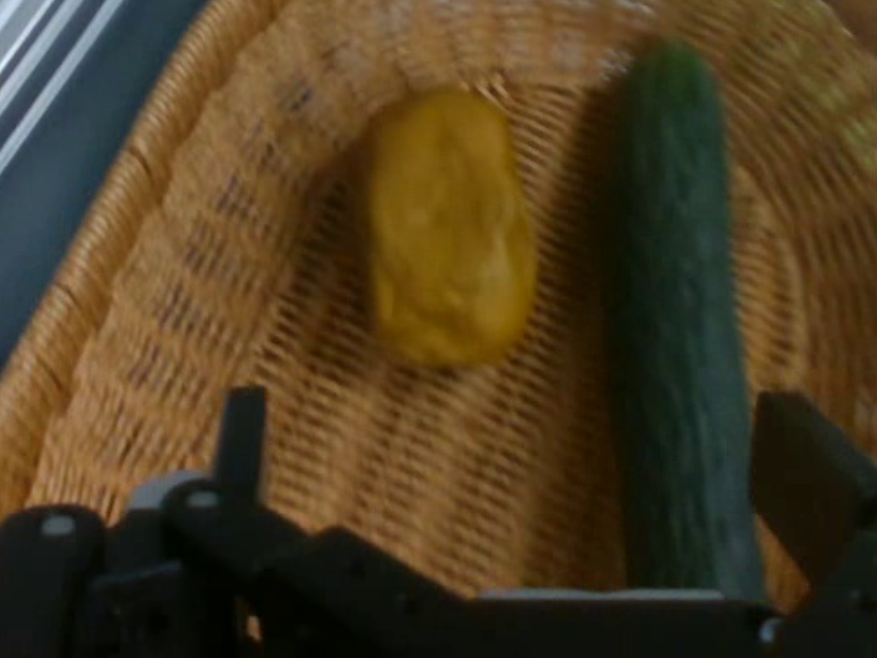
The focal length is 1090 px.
Operator: Let's figure out how wide the yellow-brown potato is.
A: 2.1 in B: 1.0 in C: 4.2 in
Robot: A
Operator: Roughly how long would you say the yellow-brown potato is?
A: 5.5 in B: 3.5 in
Robot: B
Operator: The yellow-brown potato near [449, 252] is how far from the dark green cucumber near [680, 313]?
A: 2.8 in B: 1.6 in
Robot: A
